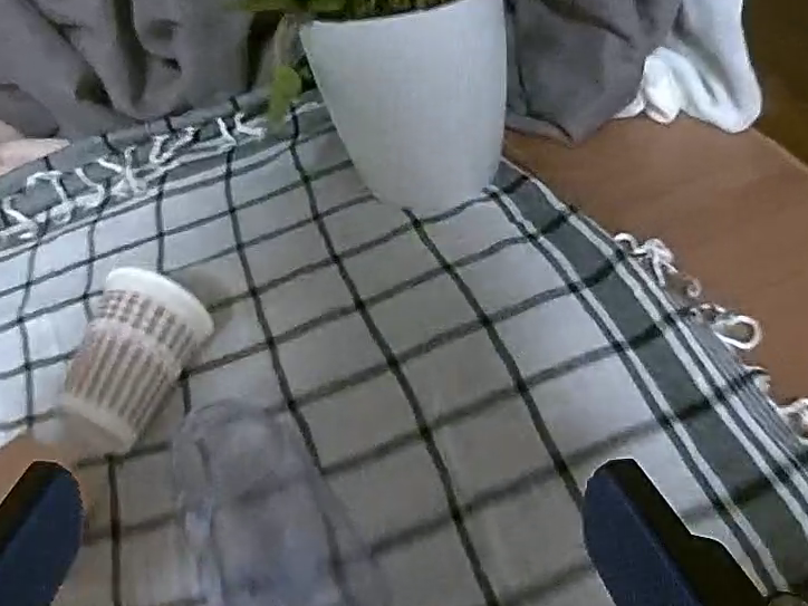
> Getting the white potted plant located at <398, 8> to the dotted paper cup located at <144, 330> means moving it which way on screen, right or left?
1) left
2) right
1
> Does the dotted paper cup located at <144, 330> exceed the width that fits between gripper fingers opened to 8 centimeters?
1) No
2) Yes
1
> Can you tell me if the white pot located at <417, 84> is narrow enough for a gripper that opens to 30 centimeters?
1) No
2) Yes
2
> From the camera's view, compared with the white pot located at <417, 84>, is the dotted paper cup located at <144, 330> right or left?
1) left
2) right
1
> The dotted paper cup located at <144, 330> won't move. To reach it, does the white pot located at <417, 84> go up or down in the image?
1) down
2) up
1
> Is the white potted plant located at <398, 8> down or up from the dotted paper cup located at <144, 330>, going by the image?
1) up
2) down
1
